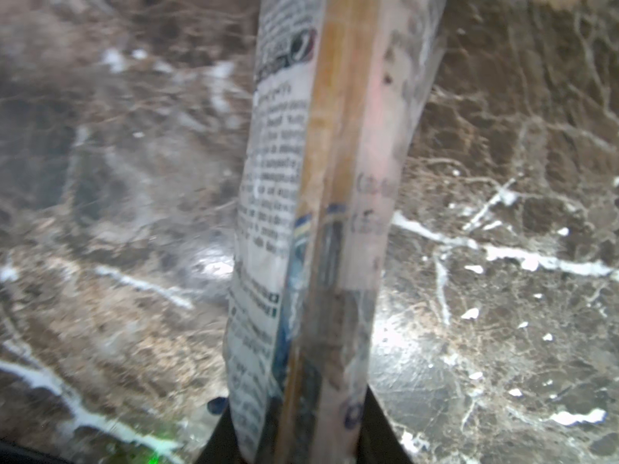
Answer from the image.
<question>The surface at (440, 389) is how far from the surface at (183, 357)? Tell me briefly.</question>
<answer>roughly 13.9 cm</answer>
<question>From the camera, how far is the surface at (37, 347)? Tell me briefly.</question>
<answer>12.8 cm from the camera.</answer>
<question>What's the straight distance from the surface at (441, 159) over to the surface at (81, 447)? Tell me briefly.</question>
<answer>Straight line: 23.4 cm.</answer>
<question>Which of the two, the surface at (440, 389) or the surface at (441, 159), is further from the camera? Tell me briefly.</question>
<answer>I'd go with the surface at (440, 389).</answer>
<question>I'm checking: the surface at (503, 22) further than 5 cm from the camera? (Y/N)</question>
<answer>Y.</answer>
